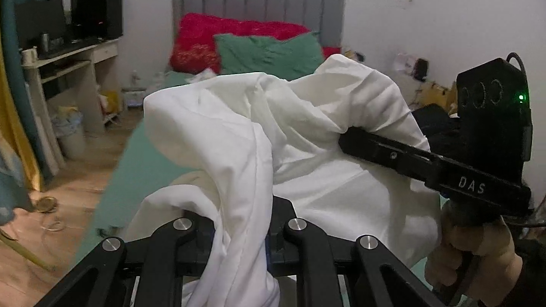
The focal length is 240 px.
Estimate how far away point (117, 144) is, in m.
1.50
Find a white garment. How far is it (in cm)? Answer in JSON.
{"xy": [259, 135], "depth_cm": 10.5}
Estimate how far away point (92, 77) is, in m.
1.41
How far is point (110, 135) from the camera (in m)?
1.61
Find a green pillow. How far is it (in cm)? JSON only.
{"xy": [290, 59], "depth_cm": 129.8}
